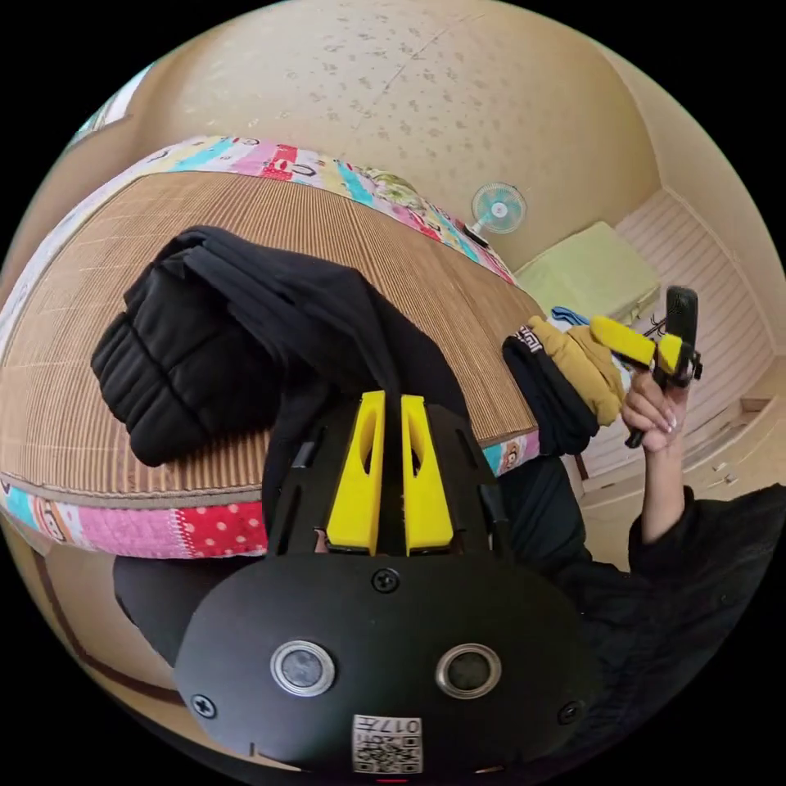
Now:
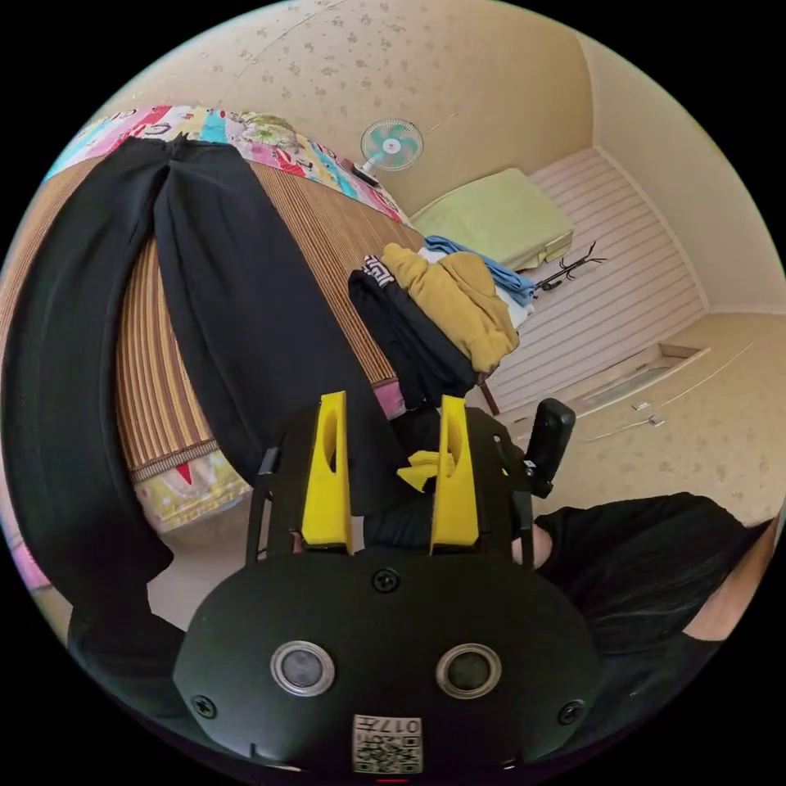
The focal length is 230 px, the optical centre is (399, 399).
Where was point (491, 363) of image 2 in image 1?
[612, 419]
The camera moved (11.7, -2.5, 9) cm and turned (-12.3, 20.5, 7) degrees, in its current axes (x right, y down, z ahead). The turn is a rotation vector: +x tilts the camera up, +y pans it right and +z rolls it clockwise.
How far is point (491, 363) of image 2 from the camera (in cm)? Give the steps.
Match in image 1: (612, 419)
Lens distortion: too large to triangulate
Depth by eye ≈ 36.6 cm
